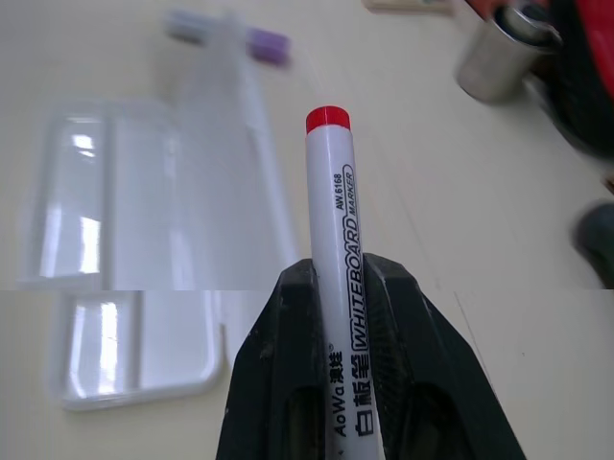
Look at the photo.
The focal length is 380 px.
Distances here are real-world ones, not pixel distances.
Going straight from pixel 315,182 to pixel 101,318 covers 17.6 cm.
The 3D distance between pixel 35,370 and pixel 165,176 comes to 14.0 cm.
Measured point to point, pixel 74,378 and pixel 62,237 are 8.6 cm apart.
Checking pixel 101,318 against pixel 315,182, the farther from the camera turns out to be pixel 101,318.
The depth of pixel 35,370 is 19.3 cm.
